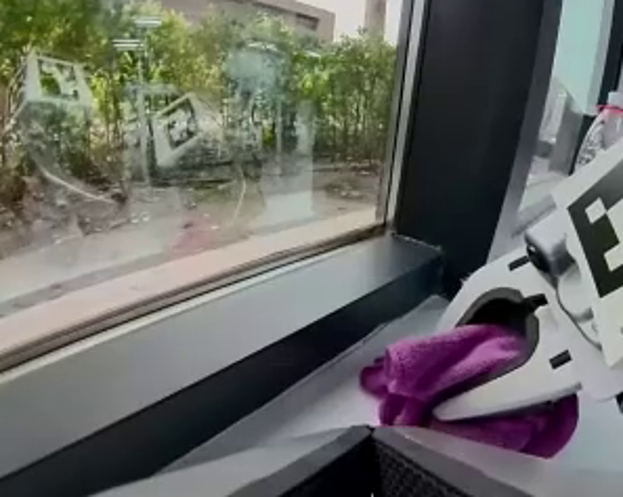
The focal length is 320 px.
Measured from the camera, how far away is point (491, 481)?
52mm

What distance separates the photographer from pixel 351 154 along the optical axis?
307 millimetres

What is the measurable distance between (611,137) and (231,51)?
61.6cm

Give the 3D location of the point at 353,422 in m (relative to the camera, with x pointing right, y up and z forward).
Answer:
(0.025, -0.112, 0.186)

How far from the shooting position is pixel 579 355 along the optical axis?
111 mm

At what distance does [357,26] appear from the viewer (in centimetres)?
25.8

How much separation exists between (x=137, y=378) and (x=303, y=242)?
0.185 meters

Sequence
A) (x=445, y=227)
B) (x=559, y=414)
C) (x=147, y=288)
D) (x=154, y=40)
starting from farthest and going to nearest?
(x=445, y=227) → (x=147, y=288) → (x=154, y=40) → (x=559, y=414)

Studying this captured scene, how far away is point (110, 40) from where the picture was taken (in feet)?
0.522

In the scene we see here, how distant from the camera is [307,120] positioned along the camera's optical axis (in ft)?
0.868

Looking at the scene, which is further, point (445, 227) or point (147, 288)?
point (445, 227)

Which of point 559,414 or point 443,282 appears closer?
point 559,414

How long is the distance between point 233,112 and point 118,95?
0.079 metres

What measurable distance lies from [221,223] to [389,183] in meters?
0.193

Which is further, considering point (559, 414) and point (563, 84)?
point (563, 84)

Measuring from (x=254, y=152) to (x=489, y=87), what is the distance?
0.685ft

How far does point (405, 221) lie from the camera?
340 millimetres

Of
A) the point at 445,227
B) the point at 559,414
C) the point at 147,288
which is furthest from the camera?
the point at 445,227

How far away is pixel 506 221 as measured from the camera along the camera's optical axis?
0.903 ft

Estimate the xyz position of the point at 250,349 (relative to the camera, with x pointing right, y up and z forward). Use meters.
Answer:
(-0.036, -0.057, 0.177)

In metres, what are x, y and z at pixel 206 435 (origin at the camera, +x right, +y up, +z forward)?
(-0.065, -0.108, 0.168)

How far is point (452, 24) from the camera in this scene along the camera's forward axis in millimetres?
247

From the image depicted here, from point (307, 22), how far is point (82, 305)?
262 mm
